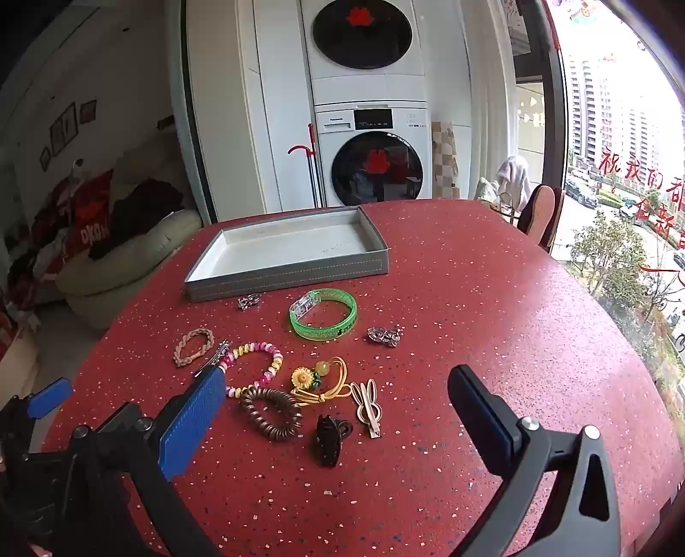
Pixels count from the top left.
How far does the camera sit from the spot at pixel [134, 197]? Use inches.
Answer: ~42.9 inches.
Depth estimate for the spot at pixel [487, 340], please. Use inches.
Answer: ~9.4 inches.
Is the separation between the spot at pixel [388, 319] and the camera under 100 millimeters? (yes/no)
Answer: No.
